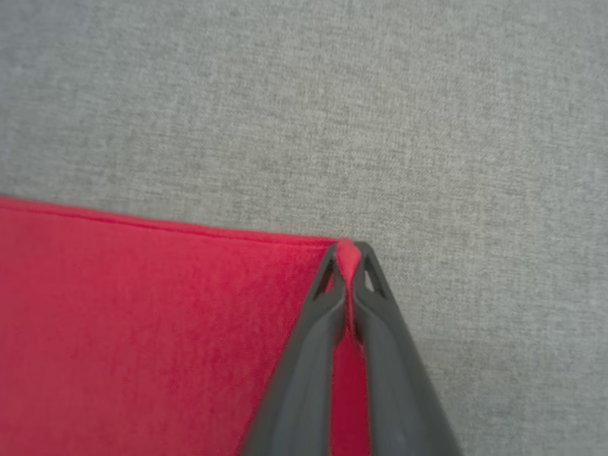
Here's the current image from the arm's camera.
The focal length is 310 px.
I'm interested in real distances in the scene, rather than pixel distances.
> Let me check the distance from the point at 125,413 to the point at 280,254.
around 2.5 inches
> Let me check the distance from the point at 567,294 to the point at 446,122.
around 3.1 inches
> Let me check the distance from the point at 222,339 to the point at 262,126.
around 2.8 inches
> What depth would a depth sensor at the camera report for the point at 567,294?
around 4.1 inches
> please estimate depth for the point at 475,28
around 4.7 inches
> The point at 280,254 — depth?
around 4.0 inches
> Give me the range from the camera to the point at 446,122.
around 4.4 inches
